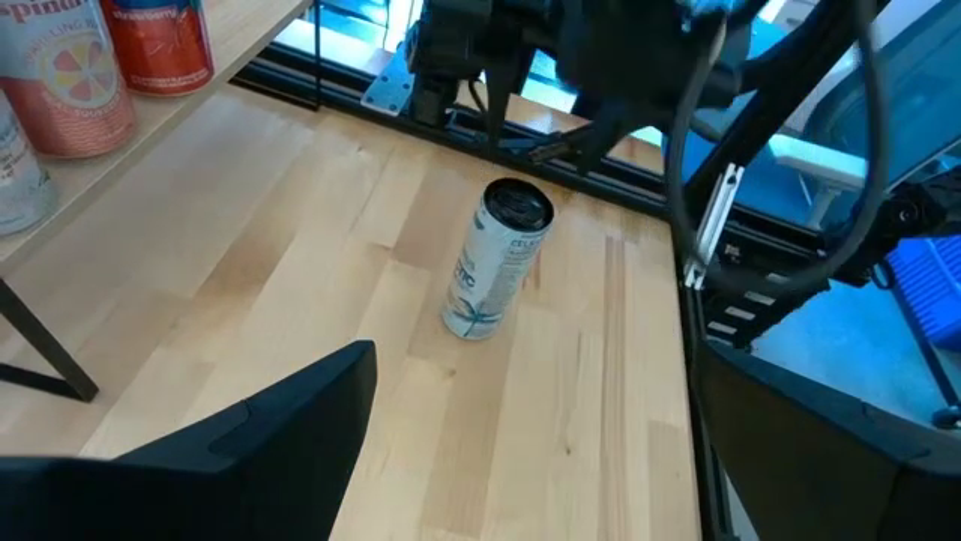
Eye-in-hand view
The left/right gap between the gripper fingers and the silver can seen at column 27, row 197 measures 25 cm left.
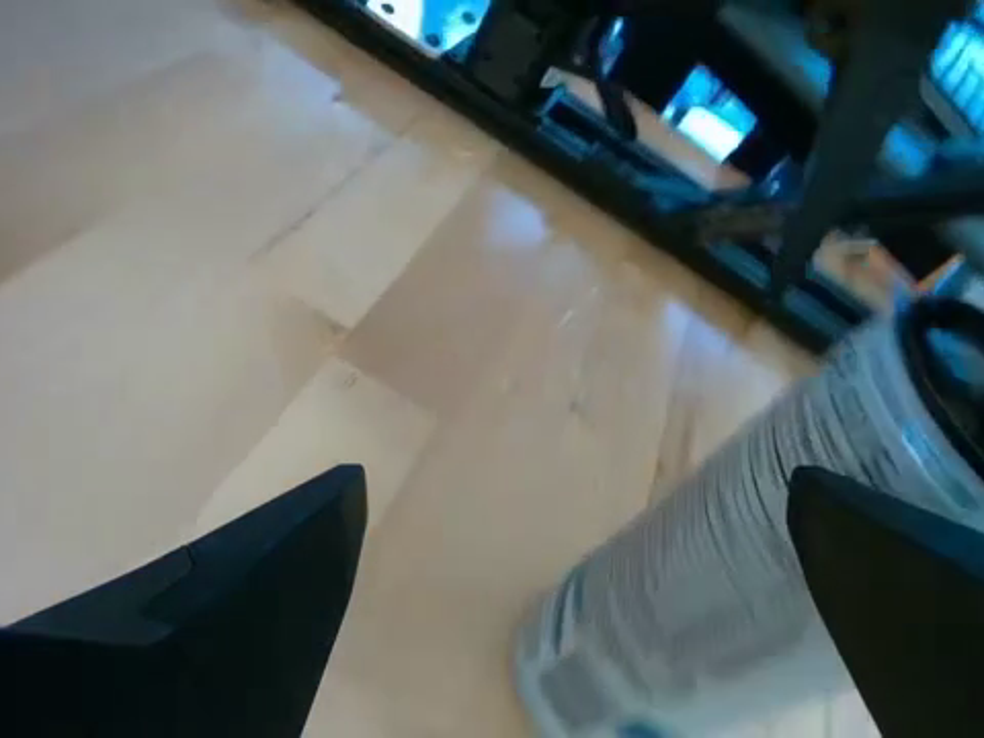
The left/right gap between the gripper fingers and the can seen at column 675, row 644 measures 3 cm right.
